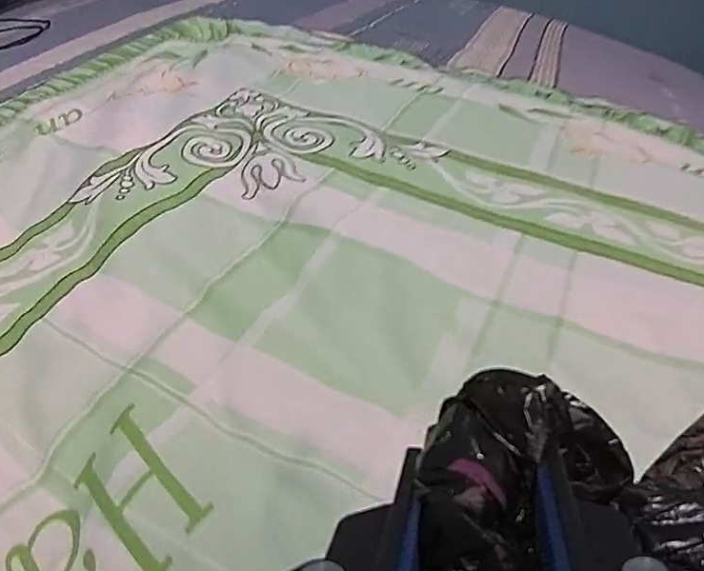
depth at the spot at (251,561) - 22.4 cm
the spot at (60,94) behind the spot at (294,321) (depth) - 25.0 cm
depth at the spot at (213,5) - 116.4 cm
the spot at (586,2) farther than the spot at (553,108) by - 71.8 cm
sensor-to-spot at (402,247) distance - 41.6 cm
